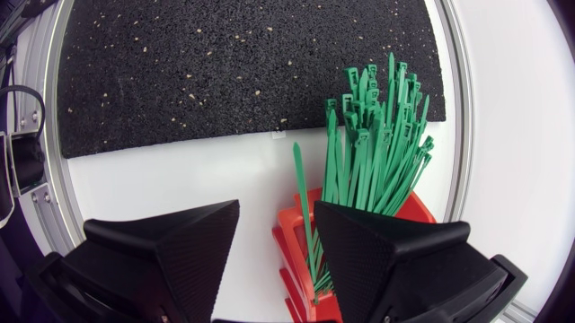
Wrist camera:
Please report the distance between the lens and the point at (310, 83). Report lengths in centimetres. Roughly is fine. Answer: ~21 cm
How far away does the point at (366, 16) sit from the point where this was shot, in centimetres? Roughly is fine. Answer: ~21 cm
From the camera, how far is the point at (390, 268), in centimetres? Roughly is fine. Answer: ~5 cm
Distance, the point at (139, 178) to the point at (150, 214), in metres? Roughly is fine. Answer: ~0.04 m
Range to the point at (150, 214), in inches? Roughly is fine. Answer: ~8 in
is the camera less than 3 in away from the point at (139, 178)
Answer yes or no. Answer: no
